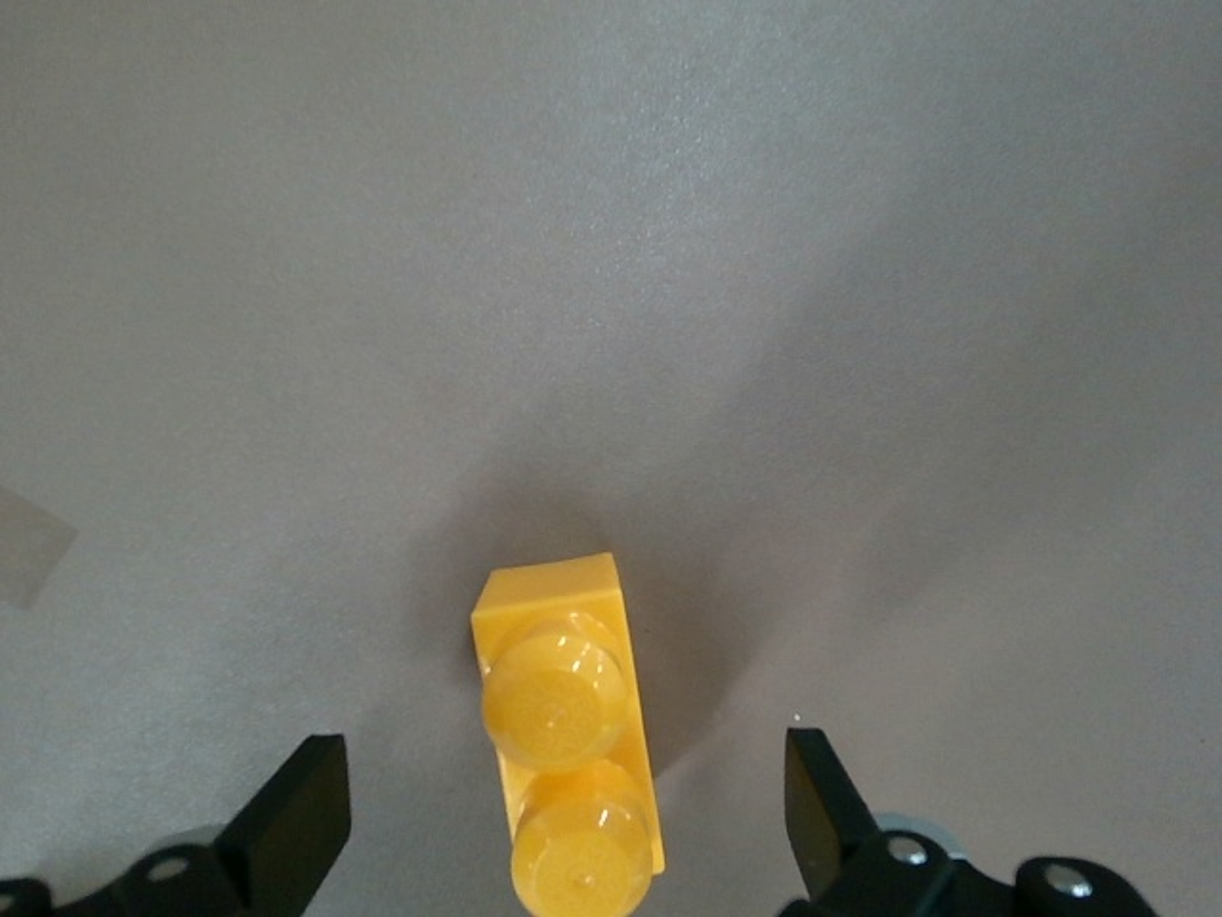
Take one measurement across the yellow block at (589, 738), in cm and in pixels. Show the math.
Physical size: about 3.1 cm
Edge pixels: (497, 753), (642, 730)
Size in the image = sqrt((642 - 497)^2 + (753 - 730)^2) = 147 px
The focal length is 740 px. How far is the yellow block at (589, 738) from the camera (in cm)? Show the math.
Depth = focal length * physical size / size in the image = 740 * 3.1 / 147 = 15.6 cm
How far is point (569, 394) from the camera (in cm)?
18.3
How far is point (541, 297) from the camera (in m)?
0.18
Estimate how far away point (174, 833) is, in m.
0.18
